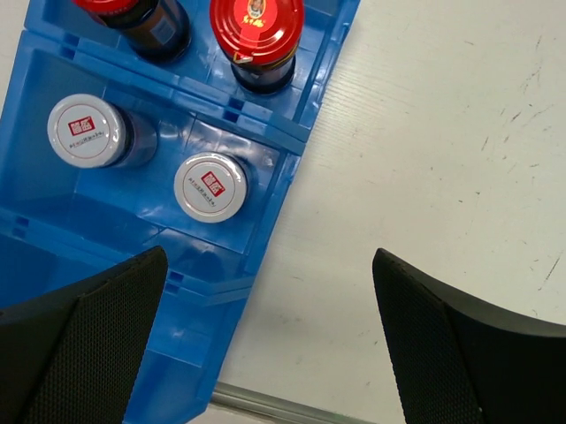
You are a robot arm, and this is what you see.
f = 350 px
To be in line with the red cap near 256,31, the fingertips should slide 1.3cm to the left.
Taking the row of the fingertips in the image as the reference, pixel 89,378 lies below it.
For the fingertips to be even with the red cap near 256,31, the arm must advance 16.8cm.
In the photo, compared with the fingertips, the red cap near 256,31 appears higher.
